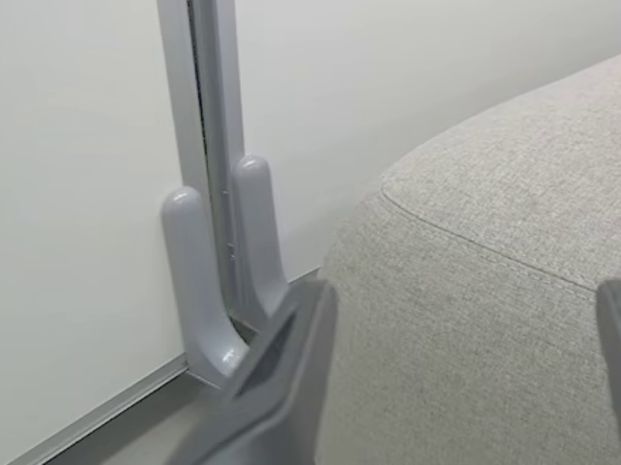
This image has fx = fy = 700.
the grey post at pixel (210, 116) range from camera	25.3 inches
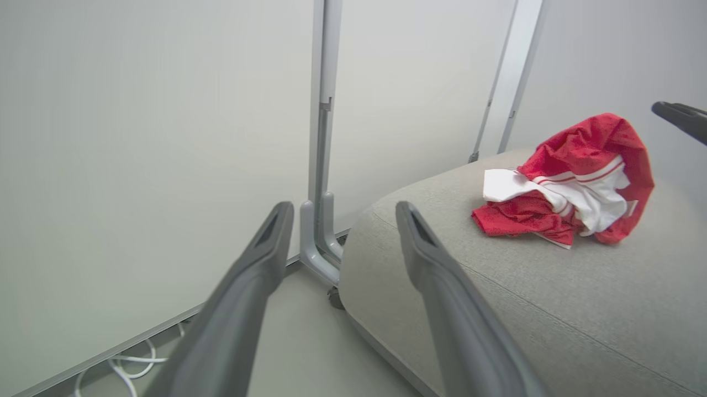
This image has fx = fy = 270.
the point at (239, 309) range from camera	2.5 inches
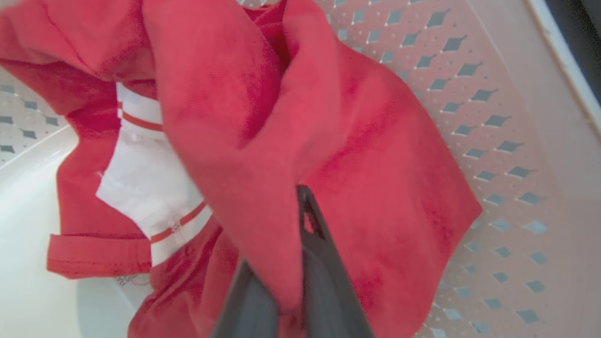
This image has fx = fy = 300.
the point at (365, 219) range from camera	4.4 inches
